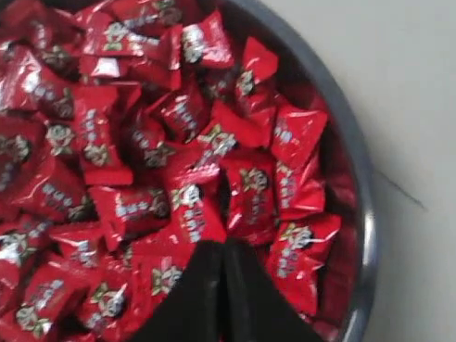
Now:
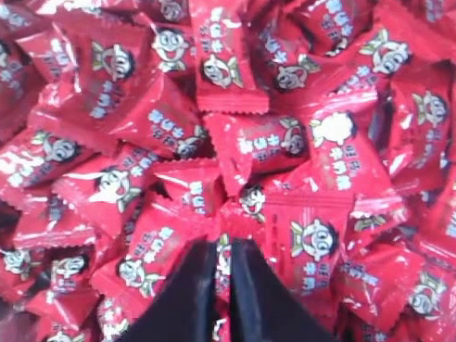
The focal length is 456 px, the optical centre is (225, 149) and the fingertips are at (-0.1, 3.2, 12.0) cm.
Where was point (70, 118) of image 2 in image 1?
out of view
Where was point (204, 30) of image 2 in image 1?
[82, 125]
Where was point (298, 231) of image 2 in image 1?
[158, 275]
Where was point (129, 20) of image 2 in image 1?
[27, 118]
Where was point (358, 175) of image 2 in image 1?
[204, 230]
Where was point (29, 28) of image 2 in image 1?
out of view
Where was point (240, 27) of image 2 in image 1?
[107, 123]
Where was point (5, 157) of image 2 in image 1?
out of view
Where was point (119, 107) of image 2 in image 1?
[18, 182]
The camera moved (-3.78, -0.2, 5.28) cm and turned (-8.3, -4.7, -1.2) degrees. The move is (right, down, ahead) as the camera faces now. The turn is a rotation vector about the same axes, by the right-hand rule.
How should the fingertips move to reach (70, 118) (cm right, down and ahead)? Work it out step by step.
Match in image 1: out of view, so can't triangulate
Depth by eye ~ 15.6 cm
Right of the camera = (x - centre x) * depth / focal length = (70 - 225) * 15.6 / 456 = -5.3 cm
Down from the camera = (y - centre y) * depth / focal length = (118 - 149) * 15.6 / 456 = -1.1 cm
Offset = (right, down, depth) - fingertips = (-5.3, -1.1, 15.6) - (-0.1, 3.2, 12.0) = (-5.2, -4.3, 3.6) cm
Between the fingers? no
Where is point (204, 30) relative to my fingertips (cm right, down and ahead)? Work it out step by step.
Match in image 1: (82, 125)
Lens distortion: small
Corrected for the turn = (82, 125) rotated by (8.3, 4.7, 1.2) degrees = (121, 56)
Parallax in x = 121 - 204 = -83 px
Pixels from centre = 121 - 225 = -104 px
Depth = (focal length * move right - pixels from centre * move ahead) / parallax = (456 * (-3.78) - (-104) * 5.28) / (-83) = (-1723.68 - (-549.12)) / (-83) = -1174.56 / (-83) = 14.2 cm
Right of the camera = (x - centre x) * depth / focal length = (204 - 225) * 14.2 / 456 = -0.7 cm
Down from the camera = (y - centre y) * depth / focal length = (30 - 149) * 14.2 / 456 = -3.7 cm
Offset = (right, down, depth) - fingertips = (-0.7, -3.7, 14.2) - (-0.1, 3.2, 12.0) = (-0.6, -6.9, 2.2) cm
Between the fingers? no
